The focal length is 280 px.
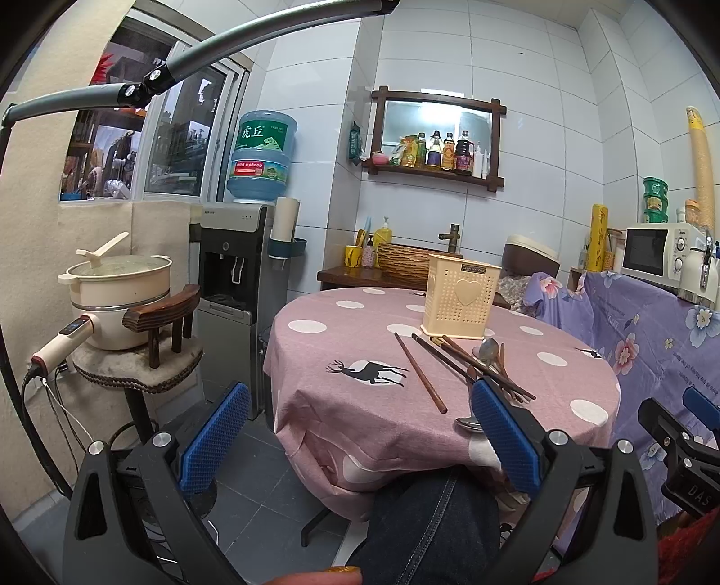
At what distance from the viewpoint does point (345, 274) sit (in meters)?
1.134

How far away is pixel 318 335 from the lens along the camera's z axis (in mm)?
459

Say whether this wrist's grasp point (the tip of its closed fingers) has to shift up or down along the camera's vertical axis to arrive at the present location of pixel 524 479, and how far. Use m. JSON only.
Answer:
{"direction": "down", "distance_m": 0.019}

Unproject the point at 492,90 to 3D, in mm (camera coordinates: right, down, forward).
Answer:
(767, -1233, 1115)

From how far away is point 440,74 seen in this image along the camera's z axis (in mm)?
1170

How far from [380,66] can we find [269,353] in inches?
69.12

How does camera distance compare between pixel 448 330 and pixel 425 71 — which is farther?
pixel 425 71

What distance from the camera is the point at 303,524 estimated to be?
641mm

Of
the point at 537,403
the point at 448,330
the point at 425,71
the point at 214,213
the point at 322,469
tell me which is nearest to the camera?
the point at 537,403

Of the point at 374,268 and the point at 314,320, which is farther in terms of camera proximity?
the point at 374,268

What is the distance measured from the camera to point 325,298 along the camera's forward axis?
2.363 ft

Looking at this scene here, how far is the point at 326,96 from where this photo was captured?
100.8 centimetres

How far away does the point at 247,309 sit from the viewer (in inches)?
39.66

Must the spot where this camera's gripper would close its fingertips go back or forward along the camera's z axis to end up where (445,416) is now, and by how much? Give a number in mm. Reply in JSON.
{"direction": "forward", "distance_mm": 141}

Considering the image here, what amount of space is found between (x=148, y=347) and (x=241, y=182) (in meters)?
0.743

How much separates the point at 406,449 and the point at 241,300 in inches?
37.33

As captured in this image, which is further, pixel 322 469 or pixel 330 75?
pixel 330 75

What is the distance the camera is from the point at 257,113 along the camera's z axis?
855 mm

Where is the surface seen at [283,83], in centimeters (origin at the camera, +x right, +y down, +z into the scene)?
(-39.4, -111.6, 103.8)

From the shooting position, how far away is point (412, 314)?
0.655 metres

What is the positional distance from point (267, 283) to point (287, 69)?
3.721ft

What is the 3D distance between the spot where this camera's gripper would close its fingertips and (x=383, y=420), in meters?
0.160

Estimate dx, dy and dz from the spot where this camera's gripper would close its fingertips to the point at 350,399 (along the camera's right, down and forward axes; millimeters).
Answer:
(-10, 72, 158)

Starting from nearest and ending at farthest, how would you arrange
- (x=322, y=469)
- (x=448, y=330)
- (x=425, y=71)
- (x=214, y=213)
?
(x=322, y=469)
(x=448, y=330)
(x=214, y=213)
(x=425, y=71)

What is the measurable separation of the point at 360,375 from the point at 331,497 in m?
0.216

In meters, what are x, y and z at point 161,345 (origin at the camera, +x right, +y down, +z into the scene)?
(-0.442, 0.097, 0.493)

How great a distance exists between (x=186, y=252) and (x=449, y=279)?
101.1 centimetres
